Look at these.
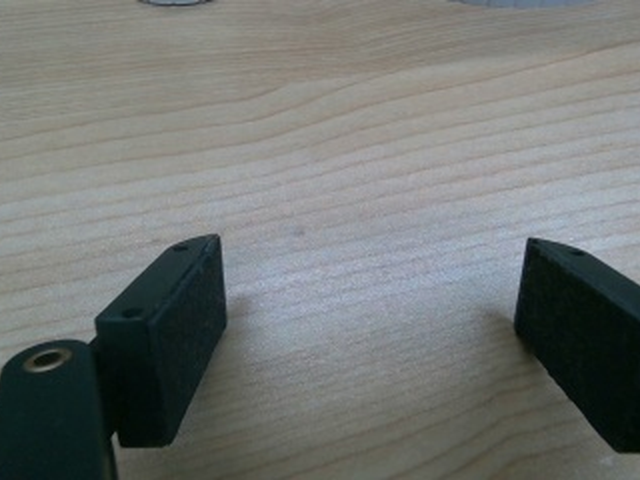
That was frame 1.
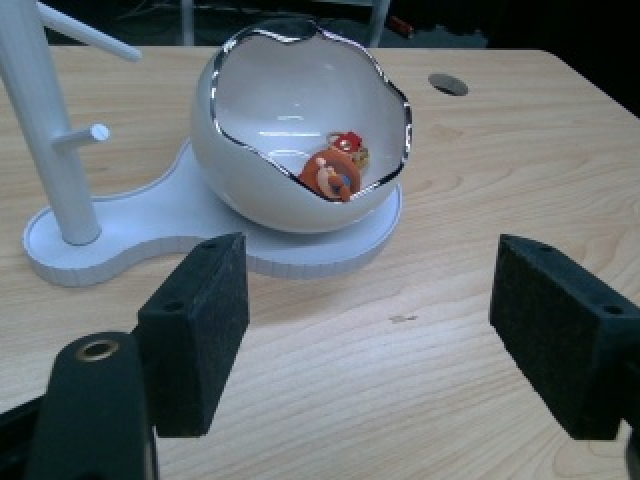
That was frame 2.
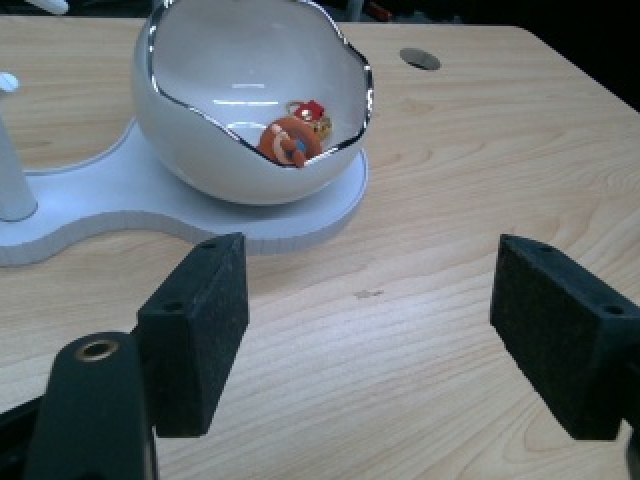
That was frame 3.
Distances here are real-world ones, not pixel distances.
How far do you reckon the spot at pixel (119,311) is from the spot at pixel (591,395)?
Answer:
281 mm
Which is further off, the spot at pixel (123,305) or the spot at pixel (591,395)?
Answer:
the spot at pixel (123,305)
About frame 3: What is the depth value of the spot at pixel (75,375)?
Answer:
61 mm
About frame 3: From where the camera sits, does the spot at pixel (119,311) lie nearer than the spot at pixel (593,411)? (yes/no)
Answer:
no
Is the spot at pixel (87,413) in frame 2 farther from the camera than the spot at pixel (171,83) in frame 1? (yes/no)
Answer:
no
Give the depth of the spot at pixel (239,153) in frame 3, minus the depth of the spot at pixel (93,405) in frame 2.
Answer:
203 mm
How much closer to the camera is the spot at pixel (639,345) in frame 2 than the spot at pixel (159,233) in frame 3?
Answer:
258 mm
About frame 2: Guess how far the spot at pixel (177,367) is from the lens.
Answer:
73 mm
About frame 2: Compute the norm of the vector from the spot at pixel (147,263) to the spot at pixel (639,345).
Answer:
332 mm
